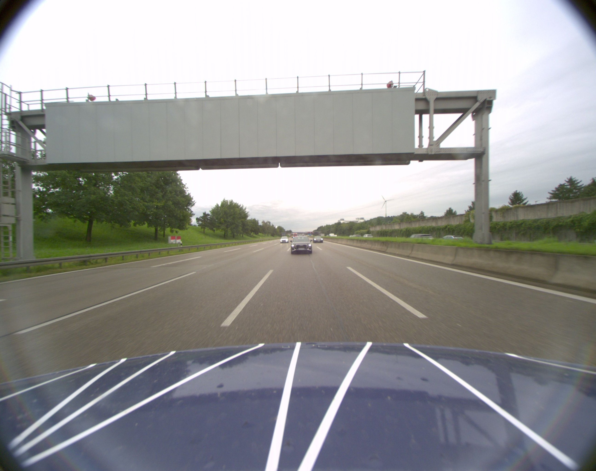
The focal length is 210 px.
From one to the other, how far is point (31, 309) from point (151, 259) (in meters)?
12.7

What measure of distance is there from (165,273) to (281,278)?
6.36m

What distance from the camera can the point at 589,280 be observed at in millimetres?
4849

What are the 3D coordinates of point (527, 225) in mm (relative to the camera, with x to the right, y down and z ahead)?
(35277, -1853, 32294)

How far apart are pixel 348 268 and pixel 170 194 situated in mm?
31793

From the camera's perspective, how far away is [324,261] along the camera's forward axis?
42.0ft

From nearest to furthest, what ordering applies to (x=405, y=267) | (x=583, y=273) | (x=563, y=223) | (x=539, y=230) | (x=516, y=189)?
(x=583, y=273)
(x=405, y=267)
(x=563, y=223)
(x=539, y=230)
(x=516, y=189)

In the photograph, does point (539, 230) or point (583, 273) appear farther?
point (539, 230)

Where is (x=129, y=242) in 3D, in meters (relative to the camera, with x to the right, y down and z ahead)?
(-23.73, 0.64, 29.24)

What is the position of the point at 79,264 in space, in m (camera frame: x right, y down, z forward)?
(-13.16, 1.59, 12.54)

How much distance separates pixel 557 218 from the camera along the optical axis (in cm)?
2879

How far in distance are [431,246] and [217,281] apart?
1070 cm

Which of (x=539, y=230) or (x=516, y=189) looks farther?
(x=516, y=189)

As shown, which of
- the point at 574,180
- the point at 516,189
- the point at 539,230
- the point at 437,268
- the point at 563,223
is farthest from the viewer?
the point at 516,189

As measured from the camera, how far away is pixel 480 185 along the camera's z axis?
985 cm

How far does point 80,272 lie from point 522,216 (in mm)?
53448

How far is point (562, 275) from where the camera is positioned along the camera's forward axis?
5.32 m

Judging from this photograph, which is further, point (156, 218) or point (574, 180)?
point (574, 180)

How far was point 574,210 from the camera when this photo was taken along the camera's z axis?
1087 inches

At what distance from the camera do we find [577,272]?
5071 millimetres

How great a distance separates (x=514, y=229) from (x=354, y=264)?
4043cm

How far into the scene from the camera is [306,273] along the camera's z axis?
30.4ft

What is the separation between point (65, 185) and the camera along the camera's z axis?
22435 mm
